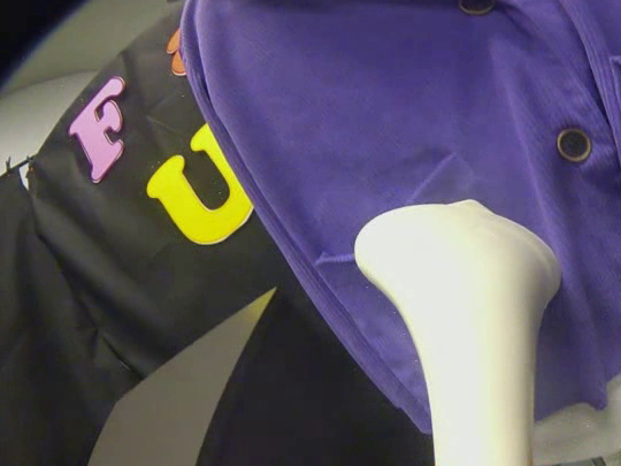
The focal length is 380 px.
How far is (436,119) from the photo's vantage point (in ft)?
0.726

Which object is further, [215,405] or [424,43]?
[215,405]

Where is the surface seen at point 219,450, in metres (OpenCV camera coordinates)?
(-0.083, 0.162, 0.225)

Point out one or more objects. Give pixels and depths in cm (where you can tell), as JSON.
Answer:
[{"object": "cream garment steamer", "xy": [469, 345], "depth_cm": 10.0}, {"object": "grey panel", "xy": [171, 426]}, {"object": "purple corduroy shirt", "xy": [445, 115], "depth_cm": 21.9}]

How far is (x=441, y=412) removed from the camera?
0.323 feet

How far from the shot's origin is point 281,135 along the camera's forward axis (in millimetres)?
262

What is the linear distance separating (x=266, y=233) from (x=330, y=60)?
0.679 metres

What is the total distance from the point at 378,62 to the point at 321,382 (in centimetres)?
33.0

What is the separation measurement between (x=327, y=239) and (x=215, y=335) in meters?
0.241

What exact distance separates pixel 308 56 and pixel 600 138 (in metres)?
0.199

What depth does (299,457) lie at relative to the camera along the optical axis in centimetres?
26.7

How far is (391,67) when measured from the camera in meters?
0.224

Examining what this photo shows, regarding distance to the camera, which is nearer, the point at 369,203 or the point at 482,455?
the point at 482,455

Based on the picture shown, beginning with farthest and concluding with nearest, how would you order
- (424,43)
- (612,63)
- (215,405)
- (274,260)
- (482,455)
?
1. (274,260)
2. (215,405)
3. (424,43)
4. (612,63)
5. (482,455)

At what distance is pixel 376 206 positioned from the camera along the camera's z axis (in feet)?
0.800

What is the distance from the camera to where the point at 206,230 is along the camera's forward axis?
949 mm

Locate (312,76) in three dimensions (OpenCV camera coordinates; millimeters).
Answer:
(-12, -123, 243)

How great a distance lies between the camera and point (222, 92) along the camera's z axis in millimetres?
267
